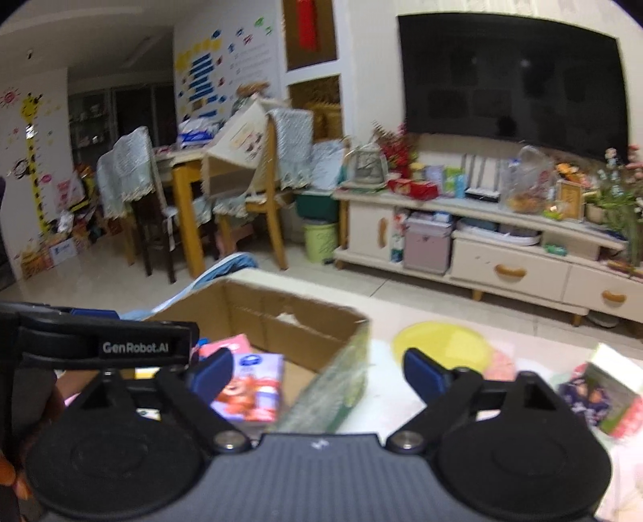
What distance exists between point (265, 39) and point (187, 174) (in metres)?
1.14

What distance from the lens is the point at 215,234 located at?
177.5 centimetres

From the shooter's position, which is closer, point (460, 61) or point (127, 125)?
point (460, 61)

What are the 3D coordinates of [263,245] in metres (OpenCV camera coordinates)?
(-0.376, -0.230, 1.930)

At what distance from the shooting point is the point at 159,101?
11.067ft

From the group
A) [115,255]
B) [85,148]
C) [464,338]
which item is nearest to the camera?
[464,338]

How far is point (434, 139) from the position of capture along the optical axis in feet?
4.21

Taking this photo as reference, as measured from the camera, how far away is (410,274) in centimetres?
129.6

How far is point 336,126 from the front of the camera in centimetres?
157.9

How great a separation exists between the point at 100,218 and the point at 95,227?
116mm

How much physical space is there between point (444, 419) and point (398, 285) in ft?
4.41

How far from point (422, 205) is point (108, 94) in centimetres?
427.3

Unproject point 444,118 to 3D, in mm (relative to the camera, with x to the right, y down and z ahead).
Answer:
(587, -766, 1182)

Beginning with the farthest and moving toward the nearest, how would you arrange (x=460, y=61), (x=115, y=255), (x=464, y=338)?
(x=115, y=255) → (x=460, y=61) → (x=464, y=338)

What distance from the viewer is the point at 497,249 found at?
103.3 centimetres

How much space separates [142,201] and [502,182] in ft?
5.89

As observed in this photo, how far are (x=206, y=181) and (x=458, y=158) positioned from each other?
128.8cm

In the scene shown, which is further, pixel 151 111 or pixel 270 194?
pixel 151 111

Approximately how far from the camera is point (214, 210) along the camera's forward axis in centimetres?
159.7

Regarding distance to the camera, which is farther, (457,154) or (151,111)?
(151,111)

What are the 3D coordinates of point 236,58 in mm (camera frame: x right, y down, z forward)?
(-626, -1653, 1707)

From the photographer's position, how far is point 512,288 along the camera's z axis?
1.05 metres

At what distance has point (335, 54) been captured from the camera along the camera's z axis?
1.33 meters
